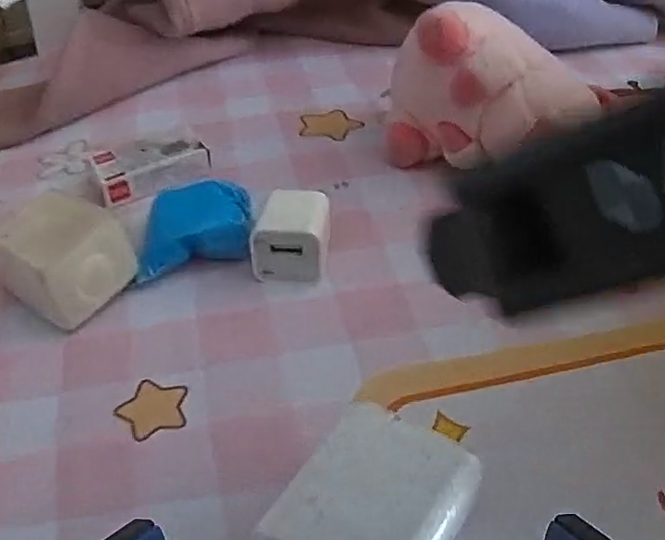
Can you tell me which is farther away, point [179, 337] or the small red-and-white box at [147, 171]? Answer in a sentence.

Of the two, point [179, 337] and the small red-and-white box at [147, 171], the farther is the small red-and-white box at [147, 171].

I need the actual distance from the white plug at [372, 528] to the small red-and-white box at [147, 171], not the on-screen one. Answer in a sentence.

The small red-and-white box at [147, 171] lies at a distance from the white plug at [372, 528] of about 21.4 centimeters.

Tell me which of point [126, 338] and the white plug at [372, 528] sits nearer to the lens. Answer in a sentence.

Between point [126, 338] and the white plug at [372, 528], the lens is nearest to the white plug at [372, 528].

Guess how far point [506, 352] is from the lens. Answer in a sentence.

The scene depth at point [506, 352] is 24.2 centimeters.

What is the distance between the camera and point [623, 31]? Answer in a sentence.

The distance from the camera to point [623, 31] comes out to 46.8 centimeters.

